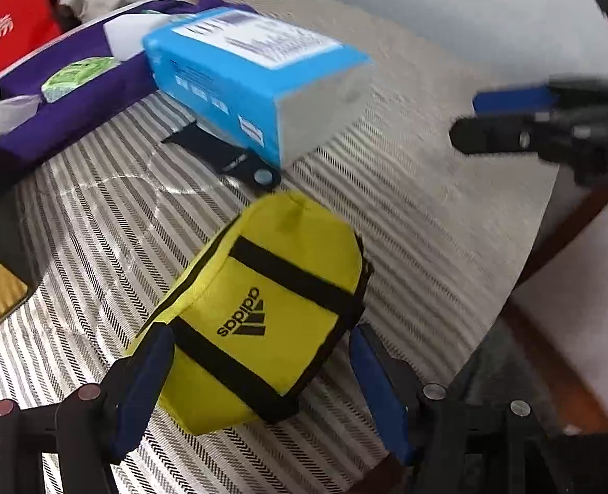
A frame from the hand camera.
As the crow flies, the yellow pouch at 267,311 to the point at 17,142 is 8.9 in.
Straight-line distance, the green tissue pack at 77,78 to the point at 294,67: 7.9 in.
As the crow flies, the point at 319,38 to the point at 56,147 is 8.5 in.
As the crow flies, the point at 481,160 to the point at 279,44 is 7.0 in.
The point at 279,44 appears at a camera distance of 6.7 in.
Seen from the camera, the green tissue pack at 77,78 lies at a depth of 7.7 in.
The nearer to the camera, of the point at 481,160 and the yellow pouch at 267,311, is the yellow pouch at 267,311.
